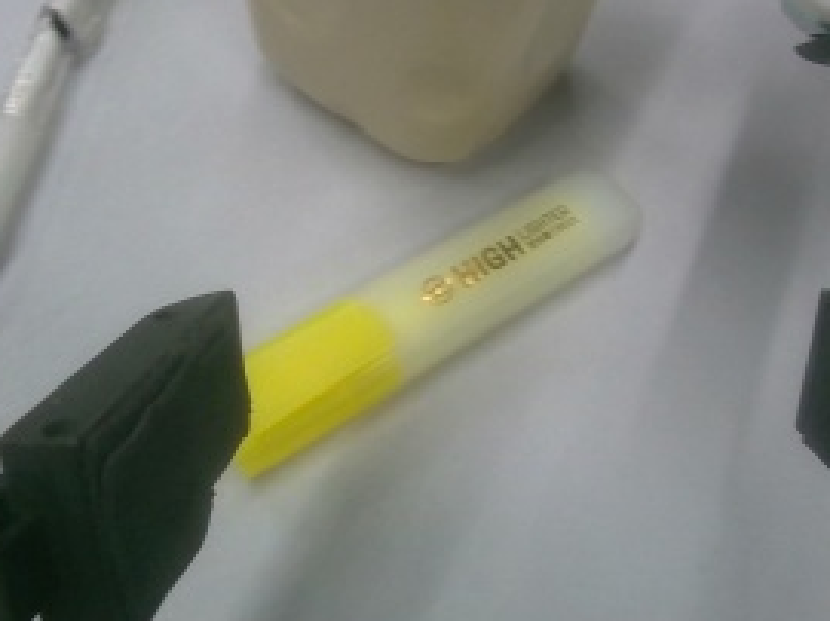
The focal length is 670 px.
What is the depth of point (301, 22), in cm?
16.7
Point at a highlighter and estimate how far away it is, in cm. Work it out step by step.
Location: (329, 368)
Opposite edges: (397, 269), (450, 355)
Apparent span = √((450 - 397)² + (355 - 269)²) = 101 px
Actual span ≈ 2.4 cm
Distance = focal length × actual span / apparent span = 670 × 2.4 / 101 = 15.9 cm
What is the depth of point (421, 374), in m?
0.162
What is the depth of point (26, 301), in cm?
15.6
